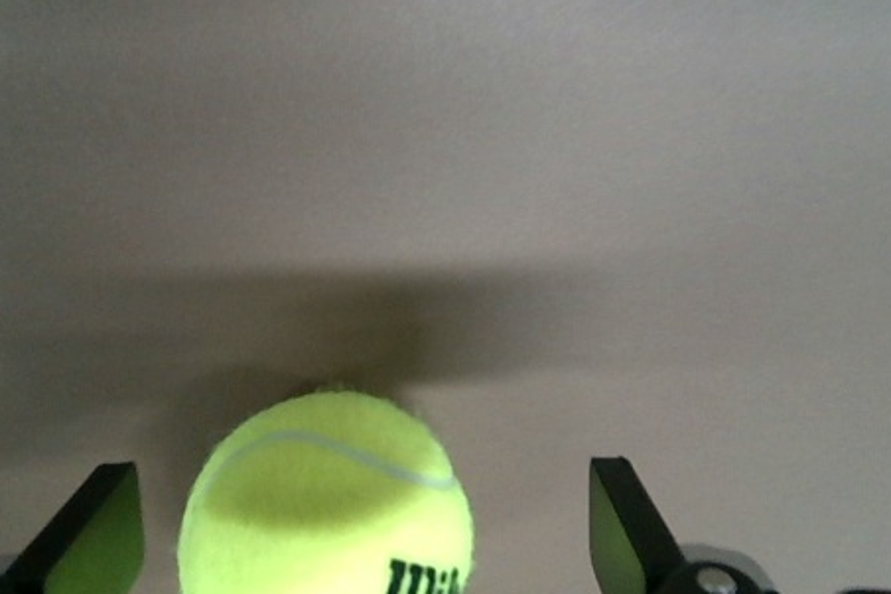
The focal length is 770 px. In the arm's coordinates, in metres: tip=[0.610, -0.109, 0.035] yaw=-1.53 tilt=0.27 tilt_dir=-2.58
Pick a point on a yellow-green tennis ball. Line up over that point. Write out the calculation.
Yellow-green tennis ball: pixel (326, 535)
Going straight down, the gripper lands at: (366, 476)
Offset right in the picture ≈ -0.009 m
Offset up in the picture ≈ -0.004 m
Picture right, in the arm's axes = (cos(yaw), sin(yaw)) = (cos(-1.53), sin(-1.53)) = (0.041, -0.999)
Picture up, in the arm's axes = (-sin(yaw), cos(yaw)) = (0.999, 0.041)
Move = offset right · picture right + offset up · picture up = -0.009 · (0.041, -0.999) + (-0.004) · (0.999, 0.041) = (-0.004, 0.009) m
Target = tip + move = (0.610, -0.109) + (-0.004, 0.009) = (0.606, -0.100) m
Length of the move = √((-0.004)² + 0.009²) = 0.010 m
Already lined up (within 0.02 m)? 0.010 < 0.02, so yes
